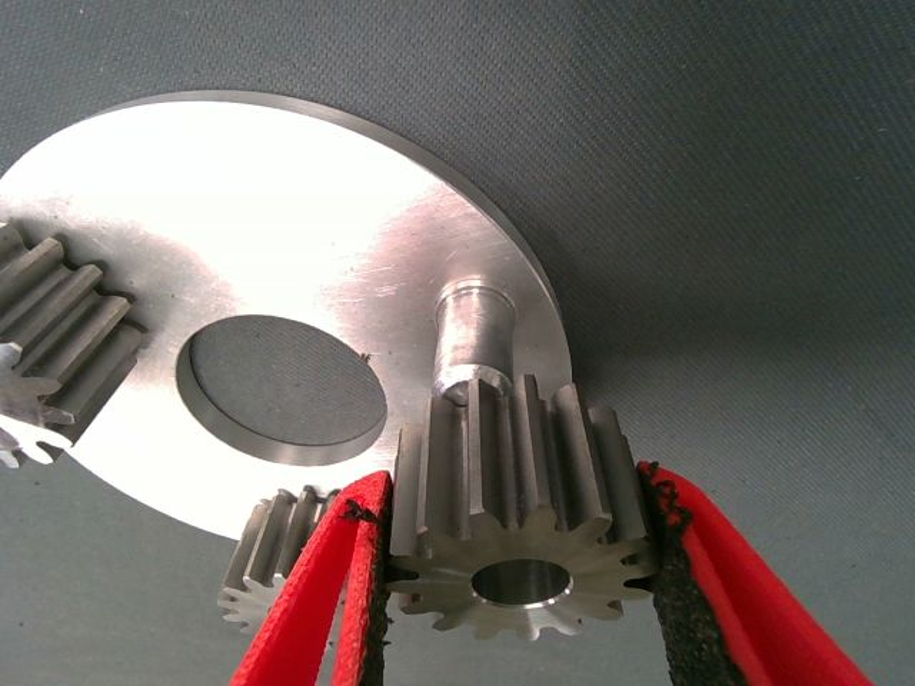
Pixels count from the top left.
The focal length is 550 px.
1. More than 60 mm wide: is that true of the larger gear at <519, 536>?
nope
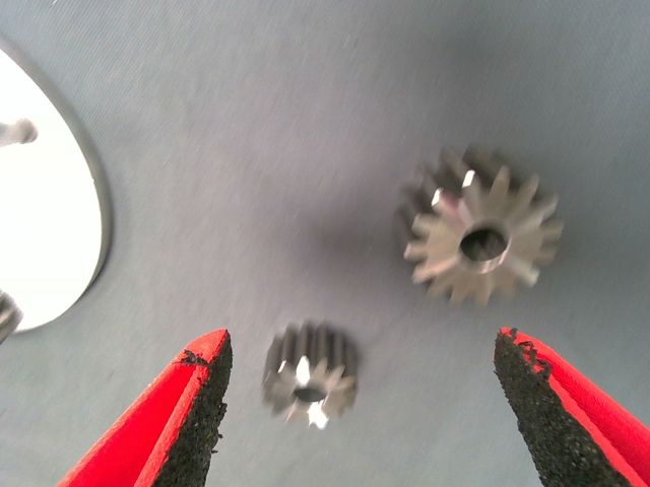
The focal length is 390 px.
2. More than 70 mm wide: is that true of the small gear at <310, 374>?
nope
